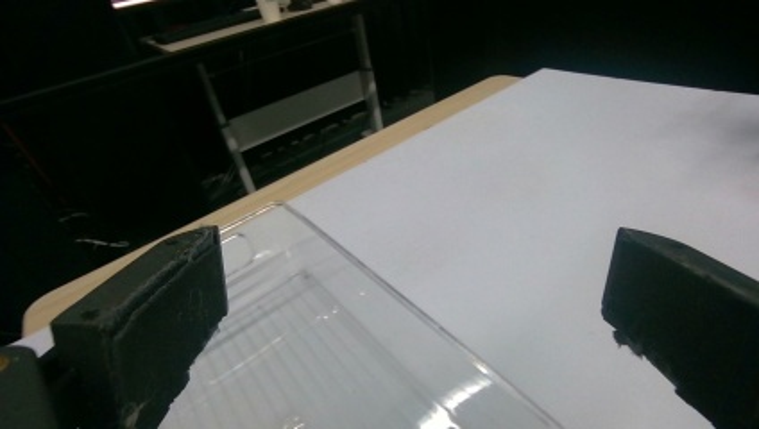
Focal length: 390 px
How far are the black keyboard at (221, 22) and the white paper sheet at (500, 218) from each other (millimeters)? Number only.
1329
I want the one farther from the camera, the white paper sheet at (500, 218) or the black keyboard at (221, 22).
black keyboard
